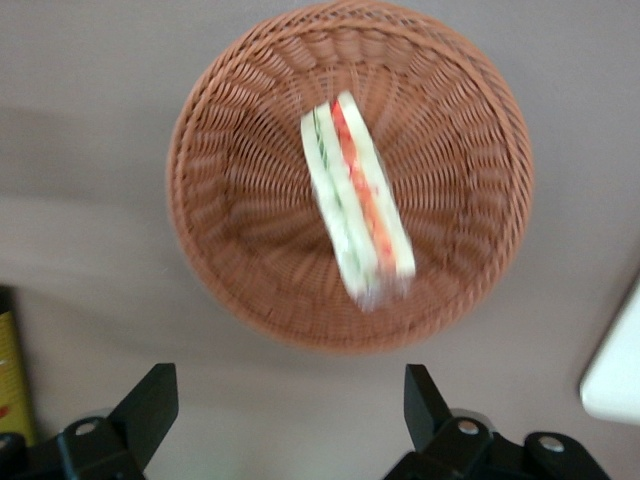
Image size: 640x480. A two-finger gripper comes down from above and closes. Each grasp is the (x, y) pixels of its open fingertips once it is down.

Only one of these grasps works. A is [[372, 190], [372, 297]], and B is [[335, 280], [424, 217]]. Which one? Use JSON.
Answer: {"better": "B", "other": "slips"}

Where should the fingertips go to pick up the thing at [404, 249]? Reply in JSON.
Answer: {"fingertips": [[309, 244], [423, 207]]}

